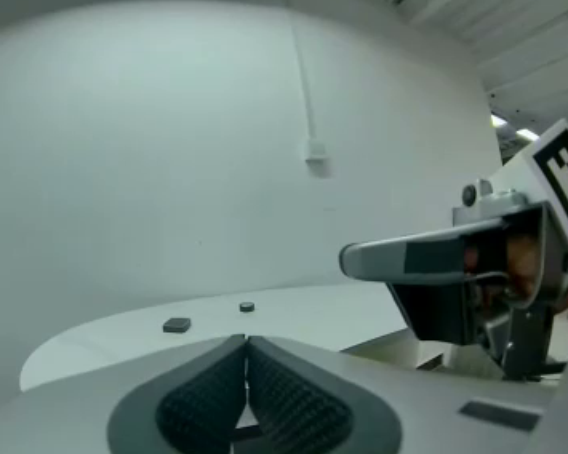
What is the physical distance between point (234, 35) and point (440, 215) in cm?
151.1

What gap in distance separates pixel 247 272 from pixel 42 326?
0.919 meters

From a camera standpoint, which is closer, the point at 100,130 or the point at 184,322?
the point at 184,322

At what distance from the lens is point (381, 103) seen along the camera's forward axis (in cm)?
123.3

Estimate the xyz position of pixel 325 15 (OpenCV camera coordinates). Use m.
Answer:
(0.286, -1.233, 1.136)

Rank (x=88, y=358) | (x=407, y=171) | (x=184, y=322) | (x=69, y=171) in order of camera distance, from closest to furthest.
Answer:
1. (x=88, y=358)
2. (x=184, y=322)
3. (x=69, y=171)
4. (x=407, y=171)

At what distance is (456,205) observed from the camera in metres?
1.435

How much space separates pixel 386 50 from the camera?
127.8 centimetres

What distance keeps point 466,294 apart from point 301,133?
40.41 inches

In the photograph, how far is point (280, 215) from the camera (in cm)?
101.9

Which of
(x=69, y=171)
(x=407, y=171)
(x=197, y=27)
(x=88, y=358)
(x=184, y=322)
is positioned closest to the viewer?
(x=88, y=358)

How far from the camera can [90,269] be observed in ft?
2.467

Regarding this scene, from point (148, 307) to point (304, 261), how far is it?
68.2cm

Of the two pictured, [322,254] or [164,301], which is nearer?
[164,301]

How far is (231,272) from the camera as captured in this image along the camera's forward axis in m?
0.945

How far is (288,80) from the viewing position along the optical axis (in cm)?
104.3

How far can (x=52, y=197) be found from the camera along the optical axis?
0.689 meters

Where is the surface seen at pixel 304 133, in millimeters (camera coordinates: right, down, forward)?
(102, -428, 1064)

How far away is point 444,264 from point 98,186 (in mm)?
1045

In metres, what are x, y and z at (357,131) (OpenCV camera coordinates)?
(0.381, -0.477, 1.166)

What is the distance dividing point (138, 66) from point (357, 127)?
108.3cm

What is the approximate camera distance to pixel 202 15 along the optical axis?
0.897m

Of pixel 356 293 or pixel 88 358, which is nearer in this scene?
pixel 88 358
